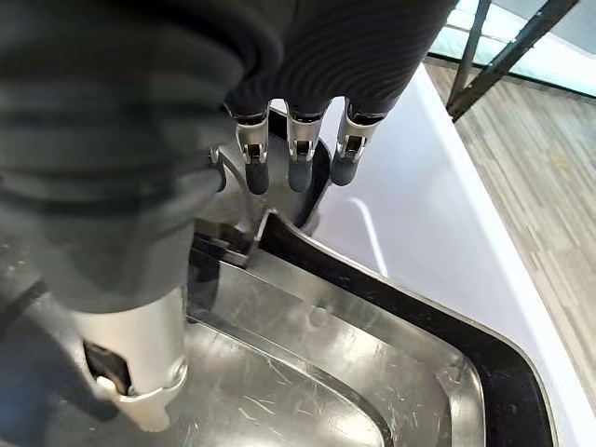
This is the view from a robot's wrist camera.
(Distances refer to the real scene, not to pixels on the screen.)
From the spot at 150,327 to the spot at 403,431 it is 14.4 centimeters.
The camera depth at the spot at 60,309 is 12.5 centimeters.
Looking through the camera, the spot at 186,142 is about 5.1 centimeters away.
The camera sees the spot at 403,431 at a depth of 14.7 centimeters.
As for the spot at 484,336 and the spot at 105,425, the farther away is the spot at 484,336.
